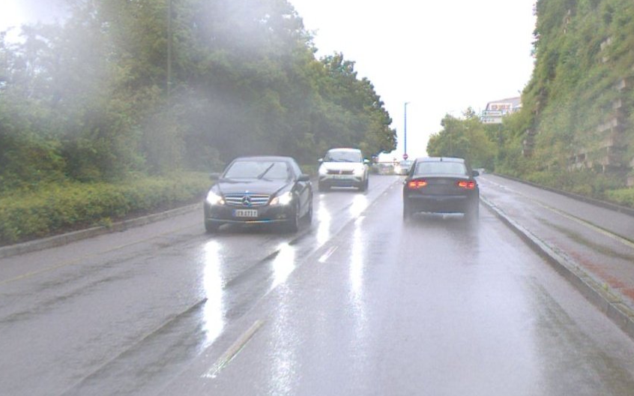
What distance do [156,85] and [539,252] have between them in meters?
18.0

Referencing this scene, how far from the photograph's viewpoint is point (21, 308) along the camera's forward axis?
1192 centimetres

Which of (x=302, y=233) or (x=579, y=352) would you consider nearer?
(x=579, y=352)

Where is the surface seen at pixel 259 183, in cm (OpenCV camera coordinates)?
(-111, -27, 2399)

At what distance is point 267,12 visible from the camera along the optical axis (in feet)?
143

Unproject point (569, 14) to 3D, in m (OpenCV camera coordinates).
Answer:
(15.15, -10.50, 71.55)

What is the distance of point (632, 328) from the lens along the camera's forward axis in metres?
10.1

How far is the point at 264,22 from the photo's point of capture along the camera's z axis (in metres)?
54.2

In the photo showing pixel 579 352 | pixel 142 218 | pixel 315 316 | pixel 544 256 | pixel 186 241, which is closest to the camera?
pixel 579 352

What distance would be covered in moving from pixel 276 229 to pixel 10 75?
652 cm

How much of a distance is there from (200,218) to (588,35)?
91.5ft

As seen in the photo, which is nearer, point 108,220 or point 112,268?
point 112,268

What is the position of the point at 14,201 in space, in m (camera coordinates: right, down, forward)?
(-4.65, 0.04, 19.35)

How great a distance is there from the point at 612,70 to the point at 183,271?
3025 centimetres

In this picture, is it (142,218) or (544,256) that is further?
(142,218)

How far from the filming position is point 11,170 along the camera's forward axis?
839 inches

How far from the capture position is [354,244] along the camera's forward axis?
1993 centimetres

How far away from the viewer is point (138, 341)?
9.91 metres

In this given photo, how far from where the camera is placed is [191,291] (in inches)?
520

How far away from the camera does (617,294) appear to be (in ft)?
38.4

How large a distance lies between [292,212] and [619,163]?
1752 cm

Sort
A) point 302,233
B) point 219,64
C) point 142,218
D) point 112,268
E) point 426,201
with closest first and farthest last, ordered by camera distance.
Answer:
point 112,268, point 302,233, point 142,218, point 426,201, point 219,64

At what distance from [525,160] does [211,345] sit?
51.5 m
